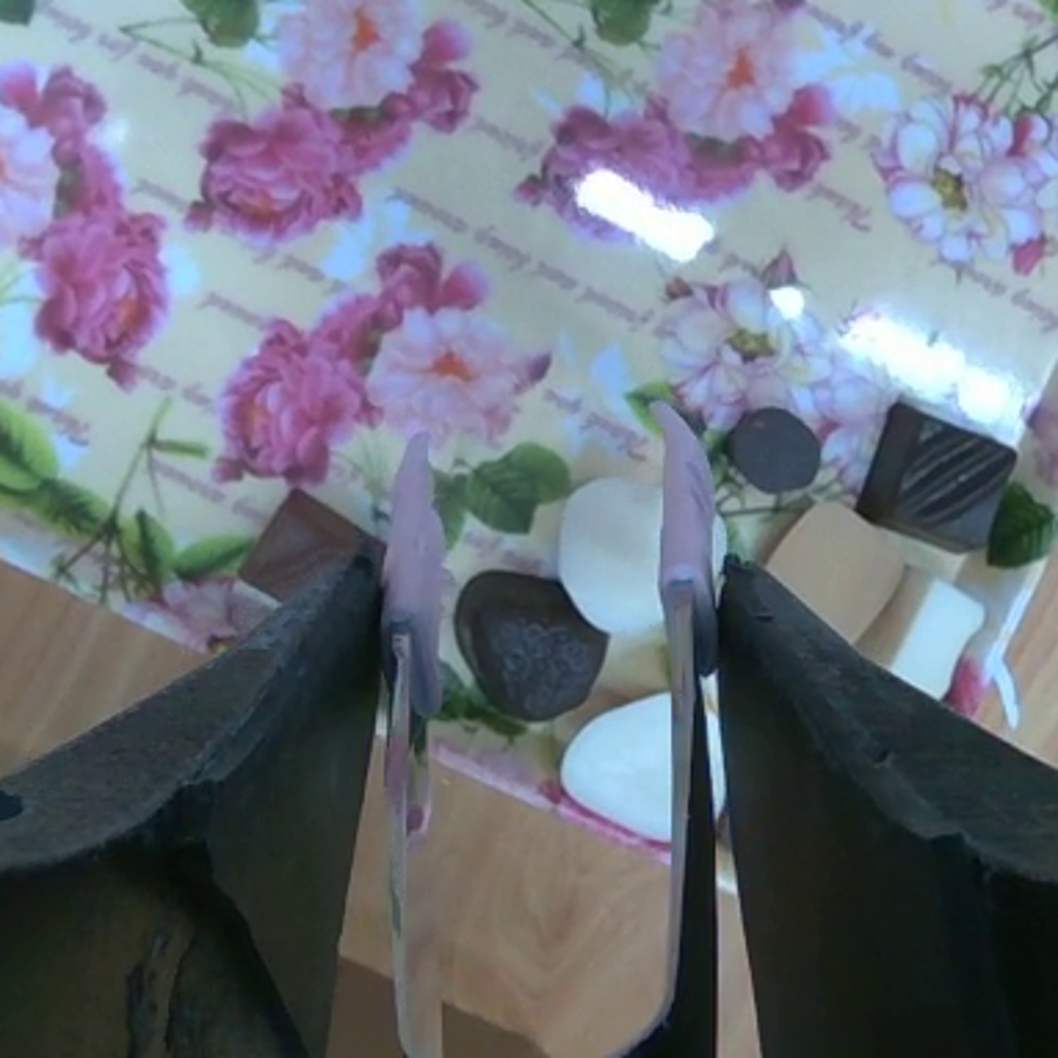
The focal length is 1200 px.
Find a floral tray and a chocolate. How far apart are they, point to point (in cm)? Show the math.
Floral tray: pixel (468, 103), depth ≈ 25.5 cm
Chocolate: pixel (940, 468), depth ≈ 24.9 cm
Difference in the image plane ≈ 12.5 cm
Depth difference = 25.5 - 24.9 = 0.6 cm
Straight-line distance = √(difference in the image plane² + depth difference²) = √(12.5² + 0.6²) = 12.5 cm
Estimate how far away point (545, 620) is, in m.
0.249
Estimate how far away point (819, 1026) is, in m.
0.092
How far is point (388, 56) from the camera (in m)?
0.253
